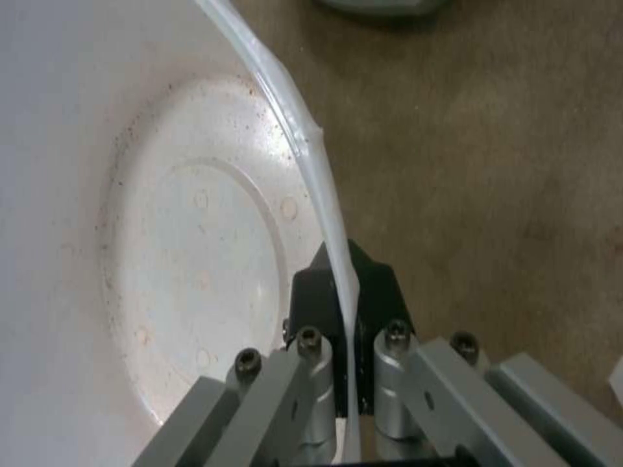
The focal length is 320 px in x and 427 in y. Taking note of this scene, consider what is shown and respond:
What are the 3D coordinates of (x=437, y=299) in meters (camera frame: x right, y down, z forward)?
(0.288, 0.111, 0.718)

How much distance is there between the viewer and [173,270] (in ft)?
0.708

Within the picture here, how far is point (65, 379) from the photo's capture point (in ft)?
0.682

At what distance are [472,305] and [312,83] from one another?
530 mm

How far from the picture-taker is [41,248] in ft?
0.662

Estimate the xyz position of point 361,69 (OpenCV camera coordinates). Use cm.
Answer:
(11.5, -28.1, 71.3)

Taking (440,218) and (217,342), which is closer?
(217,342)

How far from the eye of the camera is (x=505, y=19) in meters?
0.582

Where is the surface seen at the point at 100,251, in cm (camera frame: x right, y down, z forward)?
(-15.0, 0.9, 22.5)

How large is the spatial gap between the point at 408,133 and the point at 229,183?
1.892 ft

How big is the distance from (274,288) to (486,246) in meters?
0.604

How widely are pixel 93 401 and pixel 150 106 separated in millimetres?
153

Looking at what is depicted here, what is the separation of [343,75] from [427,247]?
353 mm

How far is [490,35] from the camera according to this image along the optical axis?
1.951ft

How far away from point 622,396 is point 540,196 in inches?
12.73

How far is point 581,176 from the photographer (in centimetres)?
58.0

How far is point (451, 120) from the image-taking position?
64.7cm

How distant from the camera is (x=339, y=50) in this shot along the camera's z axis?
735 millimetres

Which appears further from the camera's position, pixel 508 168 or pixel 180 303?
pixel 508 168

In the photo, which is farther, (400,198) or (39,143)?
(400,198)

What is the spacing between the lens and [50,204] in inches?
7.91
